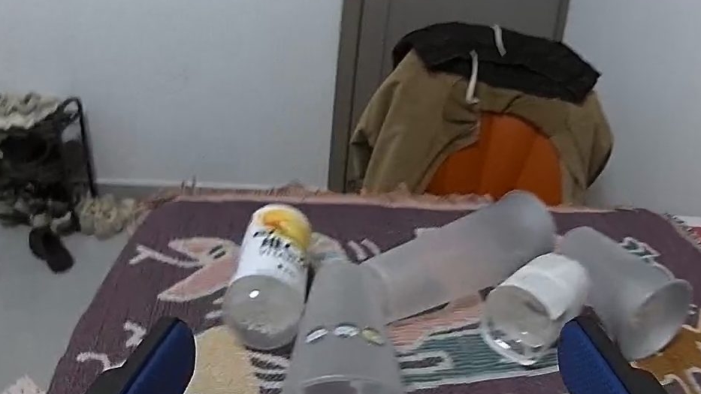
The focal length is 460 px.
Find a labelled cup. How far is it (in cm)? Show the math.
Pixel: (472, 254)
Opposite edges: (448, 223), (479, 290)
Size in pixels = sqrt((479 - 448)**2 + (290 - 223)**2) = 74 px
True size ~ 6.9 cm
Distance = focal length * true size / size in pixels = 460 * 6.9 / 74 = 42.9 cm
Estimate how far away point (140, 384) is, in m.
0.079
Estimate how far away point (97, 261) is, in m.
1.456
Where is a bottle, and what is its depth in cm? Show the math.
Pixel: (267, 291)
Opposite edges: (237, 266), (306, 288)
Size in pixels = sqrt((306 - 237)**2 + (288 - 266)**2) = 72 px
True size ~ 5.6 cm
Distance = focal length * true size / size in pixels = 460 * 5.6 / 72 = 35.8 cm
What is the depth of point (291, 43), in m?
1.607
